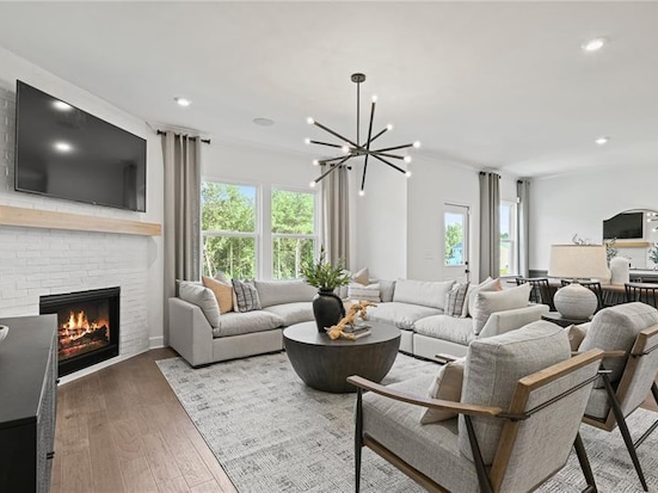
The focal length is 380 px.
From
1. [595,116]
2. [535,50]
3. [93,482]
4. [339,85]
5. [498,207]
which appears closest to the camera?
[93,482]

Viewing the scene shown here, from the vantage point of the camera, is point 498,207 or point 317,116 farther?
point 498,207

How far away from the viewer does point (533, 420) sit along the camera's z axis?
4.20 feet

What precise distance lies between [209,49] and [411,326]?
10.9ft

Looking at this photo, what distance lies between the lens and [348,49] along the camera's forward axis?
2.87m

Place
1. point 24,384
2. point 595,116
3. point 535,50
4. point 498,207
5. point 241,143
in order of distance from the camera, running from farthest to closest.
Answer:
1. point 498,207
2. point 241,143
3. point 595,116
4. point 535,50
5. point 24,384

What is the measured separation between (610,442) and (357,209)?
4.97m

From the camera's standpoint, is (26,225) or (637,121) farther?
(637,121)

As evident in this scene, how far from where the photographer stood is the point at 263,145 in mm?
5621

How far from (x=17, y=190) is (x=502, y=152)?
19.8ft

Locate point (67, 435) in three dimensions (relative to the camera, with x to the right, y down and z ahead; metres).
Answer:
(-1.71, 1.24, 2.59)

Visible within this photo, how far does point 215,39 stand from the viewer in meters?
2.81

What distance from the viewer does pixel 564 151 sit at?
581 cm

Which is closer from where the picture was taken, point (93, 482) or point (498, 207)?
point (93, 482)

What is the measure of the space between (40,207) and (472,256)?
20.6ft

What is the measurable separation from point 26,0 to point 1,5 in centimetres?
20

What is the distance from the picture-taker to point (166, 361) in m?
4.21

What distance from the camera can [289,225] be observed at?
6078 millimetres

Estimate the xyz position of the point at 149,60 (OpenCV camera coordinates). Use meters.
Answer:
(-1.43, -1.50, 3.14)

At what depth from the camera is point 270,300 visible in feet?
16.7

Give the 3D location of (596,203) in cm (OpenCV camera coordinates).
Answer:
(512, -82, 703)

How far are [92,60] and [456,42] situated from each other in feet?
9.42

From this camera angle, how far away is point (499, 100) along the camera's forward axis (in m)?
3.85
